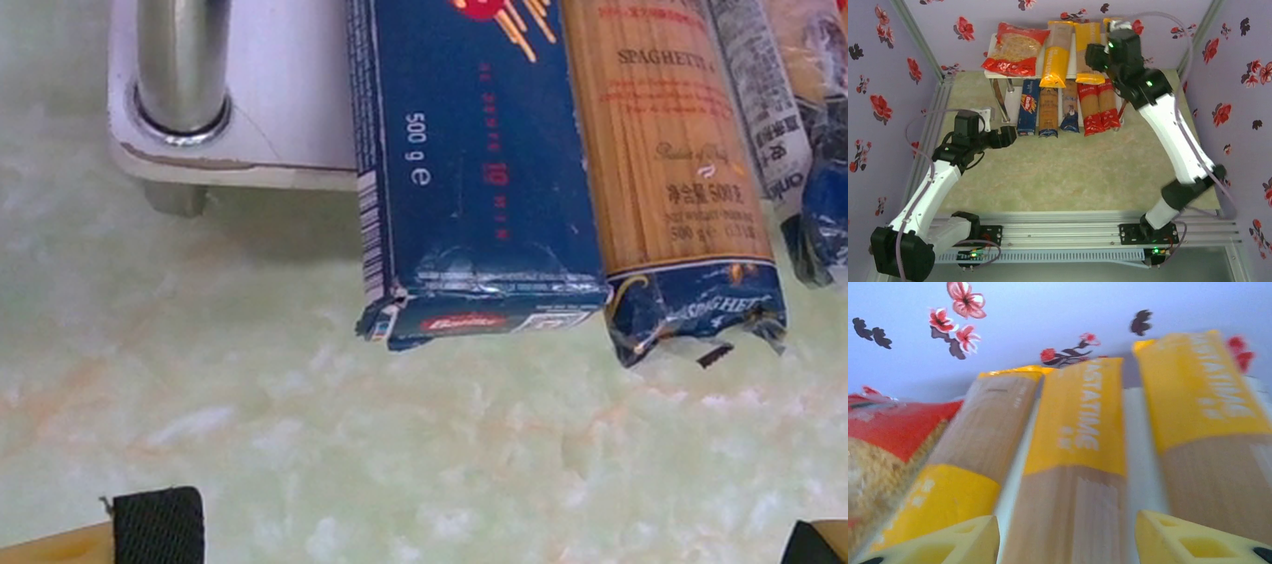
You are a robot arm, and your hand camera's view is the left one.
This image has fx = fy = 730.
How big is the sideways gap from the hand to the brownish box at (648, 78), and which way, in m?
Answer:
Right by 0.057 metres.
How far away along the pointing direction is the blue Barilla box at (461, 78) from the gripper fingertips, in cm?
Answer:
Approx. 15.6 centimetres.
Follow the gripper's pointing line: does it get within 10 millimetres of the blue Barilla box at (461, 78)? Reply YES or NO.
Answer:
NO.
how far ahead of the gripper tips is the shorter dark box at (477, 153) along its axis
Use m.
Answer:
Approx. 0.138 metres.
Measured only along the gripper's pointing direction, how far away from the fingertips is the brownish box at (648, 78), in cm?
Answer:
Approx. 20.6 centimetres.
